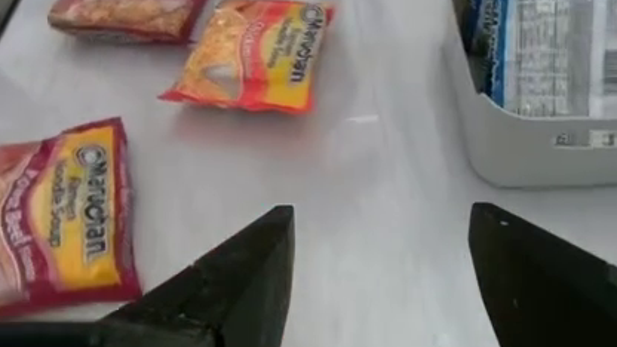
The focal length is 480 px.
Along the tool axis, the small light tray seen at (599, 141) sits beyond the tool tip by 17.3 cm.
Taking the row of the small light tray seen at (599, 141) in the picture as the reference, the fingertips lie below it.
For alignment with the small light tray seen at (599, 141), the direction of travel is right.
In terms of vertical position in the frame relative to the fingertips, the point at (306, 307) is further down.
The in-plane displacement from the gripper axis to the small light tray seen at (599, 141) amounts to 14.8 cm to the right and 4.5 cm down.
